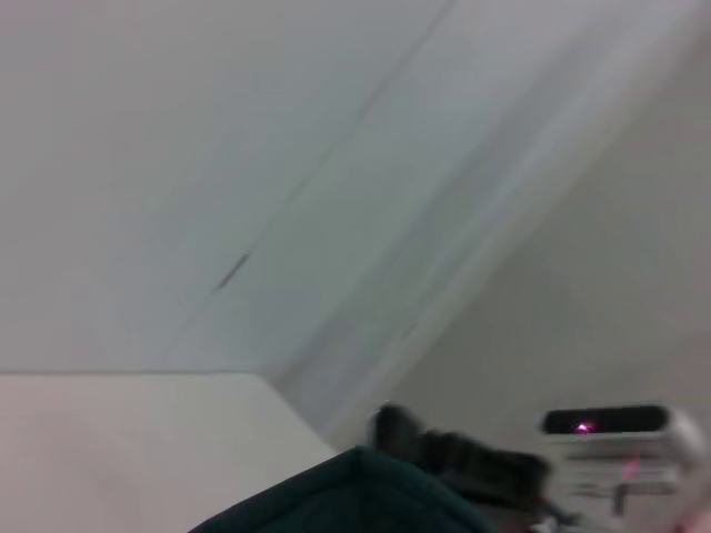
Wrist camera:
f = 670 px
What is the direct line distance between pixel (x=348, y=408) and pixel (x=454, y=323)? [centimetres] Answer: About 37.8 centimetres.
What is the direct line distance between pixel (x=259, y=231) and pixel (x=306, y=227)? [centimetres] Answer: About 7.3 centimetres.
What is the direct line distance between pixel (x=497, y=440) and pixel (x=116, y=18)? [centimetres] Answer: About 134.9 centimetres.
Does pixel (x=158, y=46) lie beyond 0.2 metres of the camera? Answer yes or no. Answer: Yes
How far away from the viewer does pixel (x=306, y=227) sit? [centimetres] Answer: It's about 66.1 centimetres away.
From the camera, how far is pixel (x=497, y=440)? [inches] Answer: That's 59.6 inches.
